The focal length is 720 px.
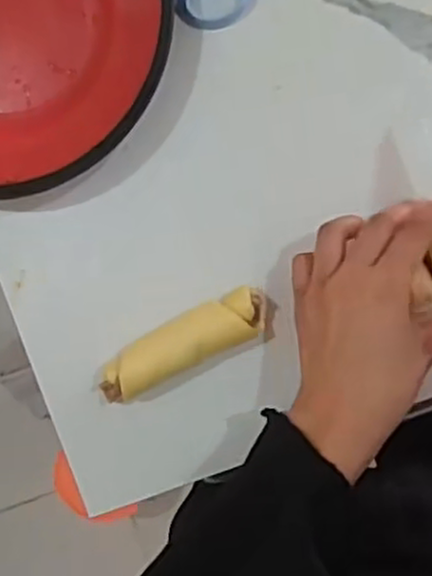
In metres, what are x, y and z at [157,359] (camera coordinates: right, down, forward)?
(-0.036, 0.042, 0.426)

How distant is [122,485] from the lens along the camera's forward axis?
452 millimetres

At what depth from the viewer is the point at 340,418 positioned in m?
0.374

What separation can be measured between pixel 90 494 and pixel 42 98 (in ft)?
0.828

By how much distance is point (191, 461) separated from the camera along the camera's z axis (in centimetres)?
45.4

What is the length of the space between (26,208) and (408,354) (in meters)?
0.257

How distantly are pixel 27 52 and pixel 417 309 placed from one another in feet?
0.938

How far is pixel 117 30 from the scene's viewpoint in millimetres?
433

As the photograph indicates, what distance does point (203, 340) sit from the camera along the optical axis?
42.2 cm

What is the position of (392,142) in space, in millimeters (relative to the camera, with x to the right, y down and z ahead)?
(104, -87, 439)

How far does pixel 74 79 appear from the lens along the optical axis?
44.4 centimetres

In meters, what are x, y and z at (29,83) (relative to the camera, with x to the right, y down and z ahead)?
(-0.120, -0.131, 0.449)

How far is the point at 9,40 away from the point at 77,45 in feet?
0.152

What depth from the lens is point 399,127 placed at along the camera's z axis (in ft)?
1.433

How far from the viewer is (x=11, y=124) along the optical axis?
0.443 m

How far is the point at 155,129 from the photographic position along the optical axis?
456 mm

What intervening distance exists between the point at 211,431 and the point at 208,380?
31mm
